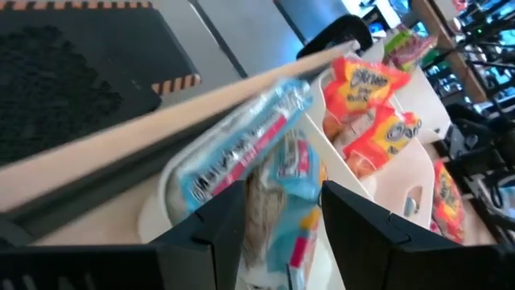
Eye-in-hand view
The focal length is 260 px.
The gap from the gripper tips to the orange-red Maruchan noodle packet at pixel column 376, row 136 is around 0.193 metres.
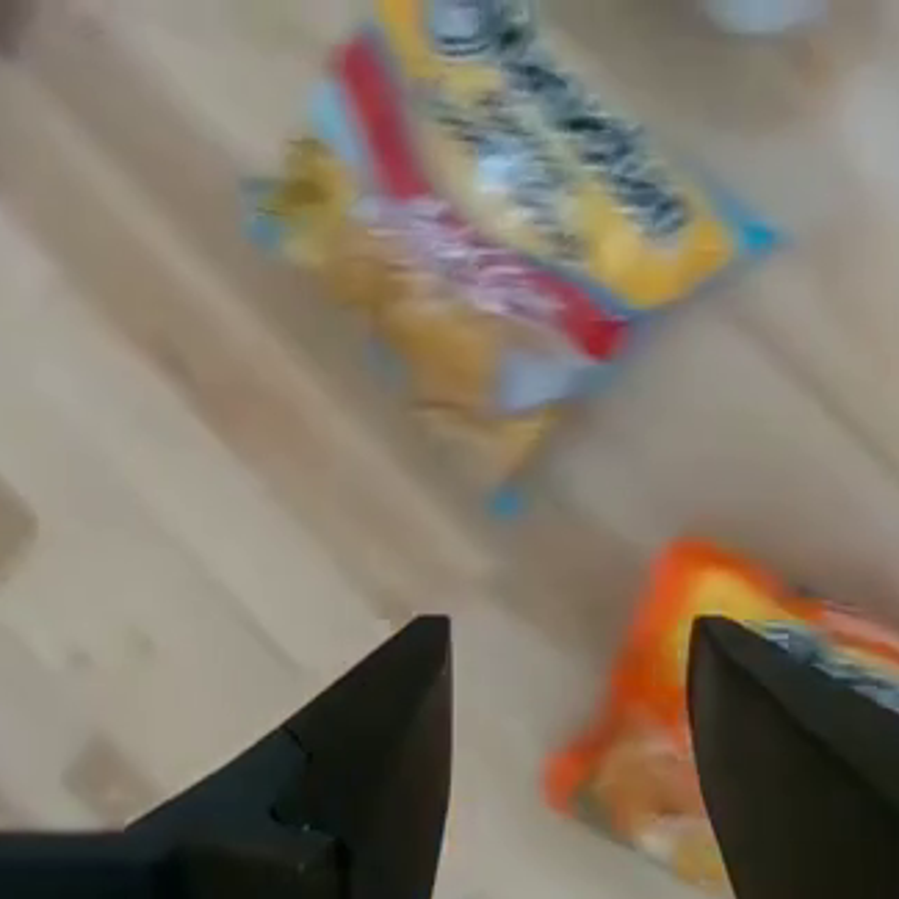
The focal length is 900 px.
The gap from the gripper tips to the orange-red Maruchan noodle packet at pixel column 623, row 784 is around 0.187 metres.
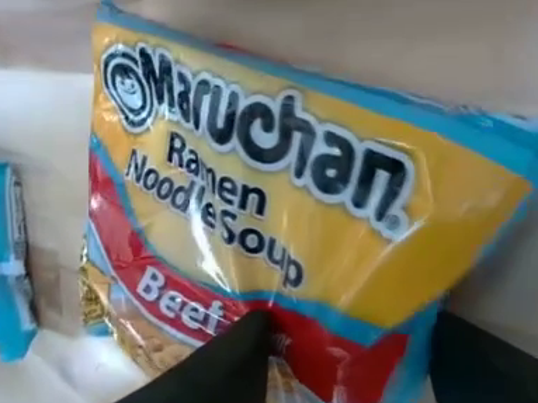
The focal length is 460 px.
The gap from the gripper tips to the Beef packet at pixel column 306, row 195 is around 0.039 metres.
